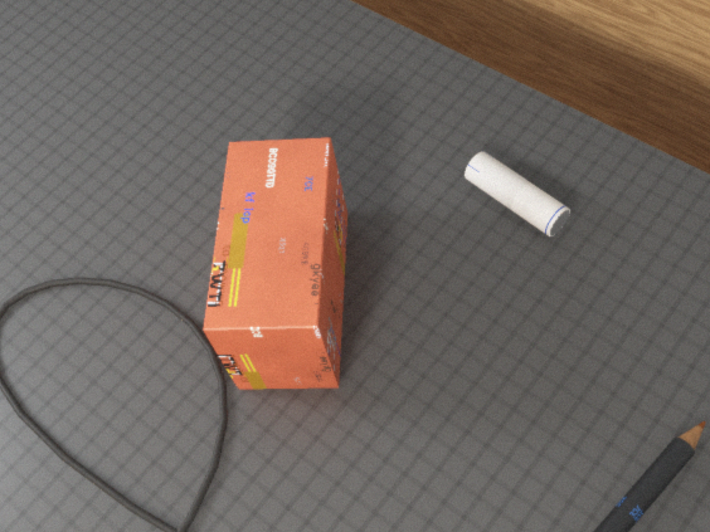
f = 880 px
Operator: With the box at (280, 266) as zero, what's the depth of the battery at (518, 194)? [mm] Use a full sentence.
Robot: Behind the box at (280, 266), at a greater camera distance, sits the battery at (518, 194), by 78 millimeters.
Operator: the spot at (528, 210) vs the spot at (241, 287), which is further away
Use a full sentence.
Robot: In this photo, of the spot at (528, 210) and the spot at (241, 287), the more distant one is the spot at (528, 210).
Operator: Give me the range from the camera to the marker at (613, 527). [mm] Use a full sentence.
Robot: The camera is separated from the marker at (613, 527) by 443 millimeters.
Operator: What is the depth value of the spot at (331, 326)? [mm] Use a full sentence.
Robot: The camera is separated from the spot at (331, 326) by 495 millimeters.
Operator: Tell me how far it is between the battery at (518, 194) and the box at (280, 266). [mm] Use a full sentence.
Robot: The distance from the battery at (518, 194) to the box at (280, 266) is 168 millimeters.
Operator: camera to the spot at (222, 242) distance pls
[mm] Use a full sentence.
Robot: The spot at (222, 242) appears at a camera distance of 483 millimeters.
